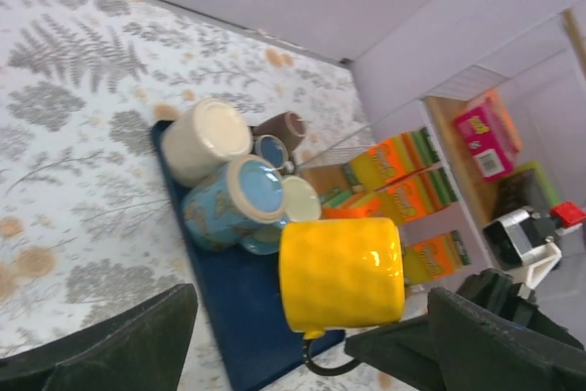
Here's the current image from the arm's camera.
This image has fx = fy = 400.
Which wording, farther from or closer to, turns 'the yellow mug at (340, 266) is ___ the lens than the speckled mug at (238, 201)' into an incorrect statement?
Farther from.

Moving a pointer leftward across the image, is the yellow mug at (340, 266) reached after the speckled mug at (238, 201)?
No.

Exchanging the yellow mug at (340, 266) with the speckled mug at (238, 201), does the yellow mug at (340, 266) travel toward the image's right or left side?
Left.

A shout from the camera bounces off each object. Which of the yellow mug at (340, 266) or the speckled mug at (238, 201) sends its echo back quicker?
The yellow mug.

